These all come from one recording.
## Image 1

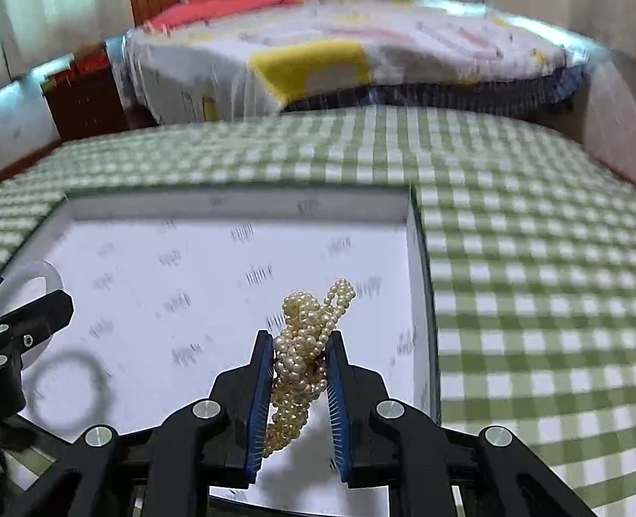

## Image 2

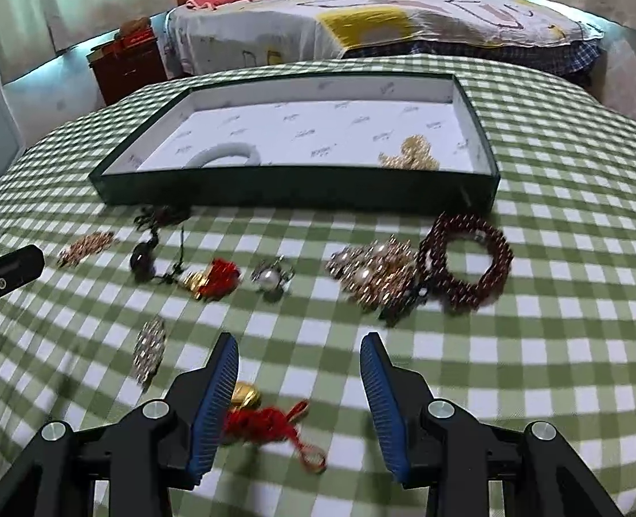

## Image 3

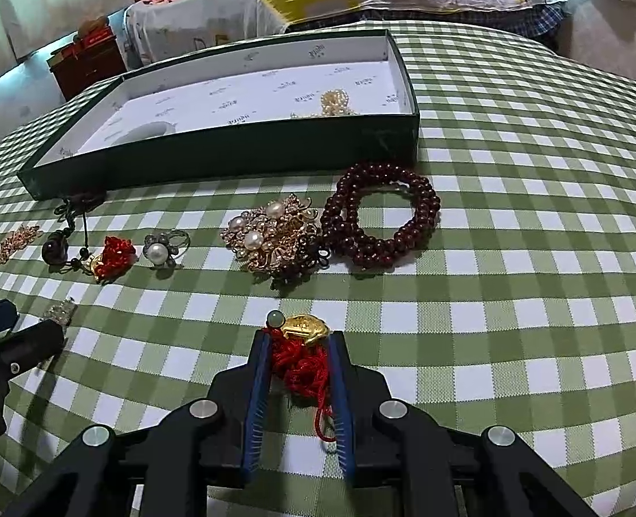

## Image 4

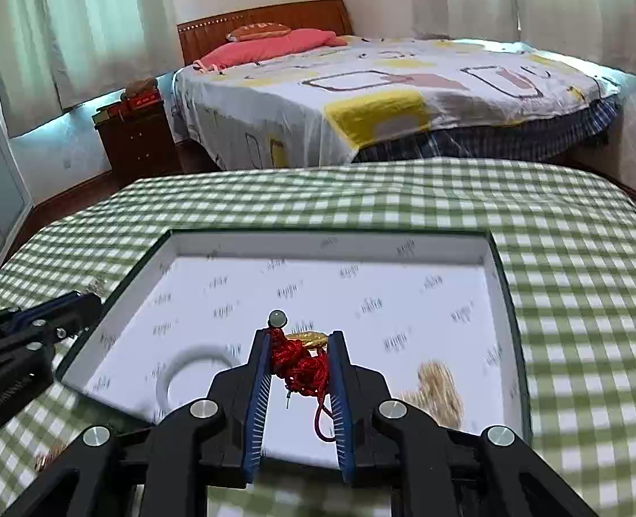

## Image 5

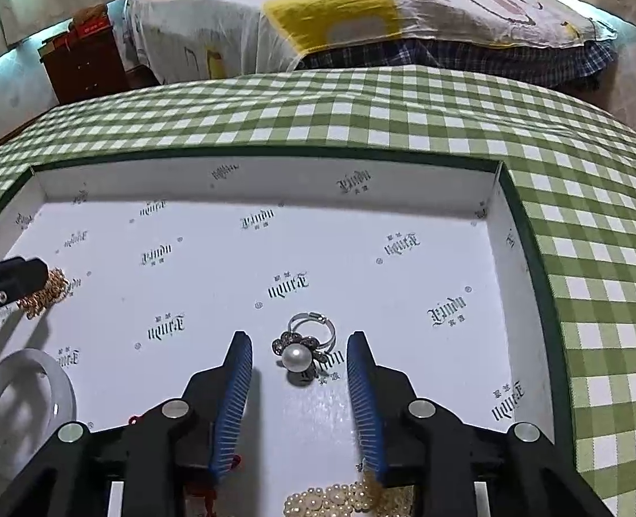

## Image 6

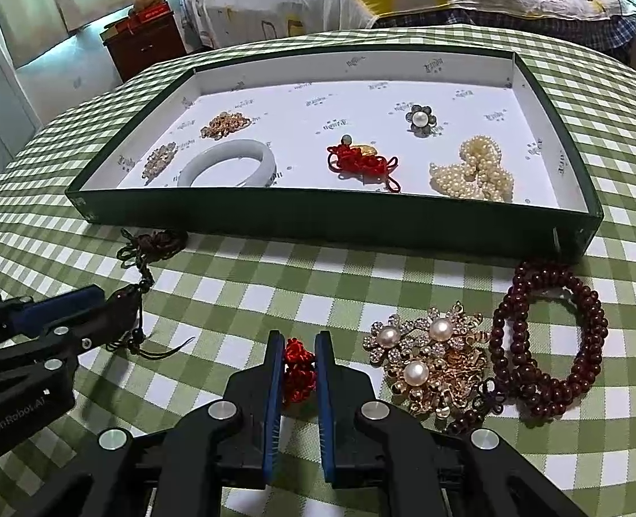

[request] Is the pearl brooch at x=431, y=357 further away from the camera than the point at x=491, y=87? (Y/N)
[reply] N
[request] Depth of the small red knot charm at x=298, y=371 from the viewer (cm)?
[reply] roughly 11.6 cm
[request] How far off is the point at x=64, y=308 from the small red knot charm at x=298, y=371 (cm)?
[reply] roughly 13.1 cm
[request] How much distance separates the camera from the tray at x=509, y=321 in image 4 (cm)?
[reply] roughly 21.4 cm
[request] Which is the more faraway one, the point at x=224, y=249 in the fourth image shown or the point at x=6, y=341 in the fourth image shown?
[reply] the point at x=224, y=249 in the fourth image shown
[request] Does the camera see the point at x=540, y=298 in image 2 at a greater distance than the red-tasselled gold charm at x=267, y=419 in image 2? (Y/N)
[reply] Y
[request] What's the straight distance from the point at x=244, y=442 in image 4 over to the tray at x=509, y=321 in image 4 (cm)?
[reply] roughly 20.8 cm
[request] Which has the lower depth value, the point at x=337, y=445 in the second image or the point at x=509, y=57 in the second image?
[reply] the point at x=337, y=445 in the second image
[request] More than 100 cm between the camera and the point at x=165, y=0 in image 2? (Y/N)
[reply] Y
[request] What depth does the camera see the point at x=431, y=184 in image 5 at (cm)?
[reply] roughly 17.4 cm
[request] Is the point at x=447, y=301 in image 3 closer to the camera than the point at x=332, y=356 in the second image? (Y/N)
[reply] Y
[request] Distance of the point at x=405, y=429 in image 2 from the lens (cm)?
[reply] roughly 7.4 cm
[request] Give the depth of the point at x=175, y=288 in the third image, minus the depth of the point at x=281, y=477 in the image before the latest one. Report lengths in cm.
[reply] 5.5 cm
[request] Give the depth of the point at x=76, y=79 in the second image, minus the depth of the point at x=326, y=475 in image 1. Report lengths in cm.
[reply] 169.3 cm
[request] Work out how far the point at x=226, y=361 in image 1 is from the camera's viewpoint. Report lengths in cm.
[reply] roughly 18.9 cm
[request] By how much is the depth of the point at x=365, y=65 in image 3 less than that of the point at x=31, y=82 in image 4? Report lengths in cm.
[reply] 119.7 cm
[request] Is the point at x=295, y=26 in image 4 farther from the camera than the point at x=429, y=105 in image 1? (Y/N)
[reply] Y
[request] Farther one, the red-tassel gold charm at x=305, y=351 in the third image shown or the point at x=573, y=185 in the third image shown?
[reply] the point at x=573, y=185 in the third image shown
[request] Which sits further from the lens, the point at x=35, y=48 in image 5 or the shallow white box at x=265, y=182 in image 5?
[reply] the point at x=35, y=48 in image 5
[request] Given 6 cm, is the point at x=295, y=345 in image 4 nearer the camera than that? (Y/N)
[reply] N
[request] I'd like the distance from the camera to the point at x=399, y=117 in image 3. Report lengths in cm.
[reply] roughly 17.3 cm
